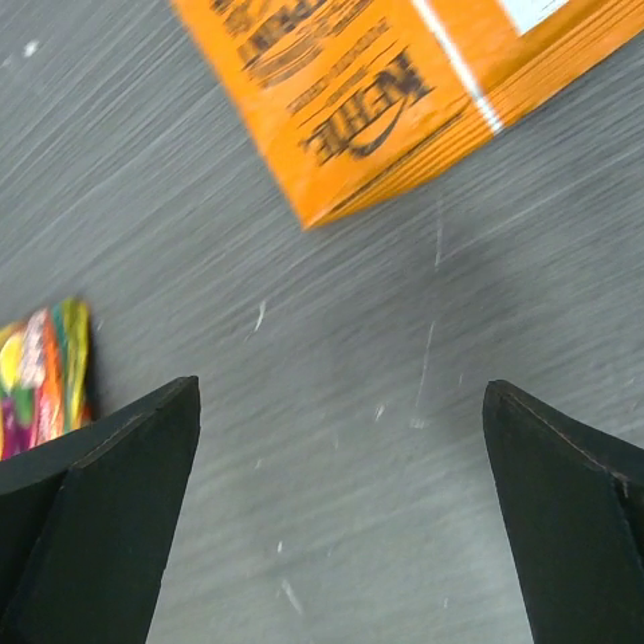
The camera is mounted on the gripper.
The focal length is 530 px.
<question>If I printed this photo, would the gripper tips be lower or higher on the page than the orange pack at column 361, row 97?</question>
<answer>Lower.</answer>
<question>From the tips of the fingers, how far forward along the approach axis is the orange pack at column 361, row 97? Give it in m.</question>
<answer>~0.118 m.</answer>
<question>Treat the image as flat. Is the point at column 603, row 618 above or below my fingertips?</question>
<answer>Below.</answer>
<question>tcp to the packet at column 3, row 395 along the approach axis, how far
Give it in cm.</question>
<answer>~6.4 cm.</answer>
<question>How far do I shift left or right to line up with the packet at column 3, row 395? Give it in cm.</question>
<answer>17.6 cm to the left.</answer>
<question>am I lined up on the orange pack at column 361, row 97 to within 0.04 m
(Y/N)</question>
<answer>Y.</answer>
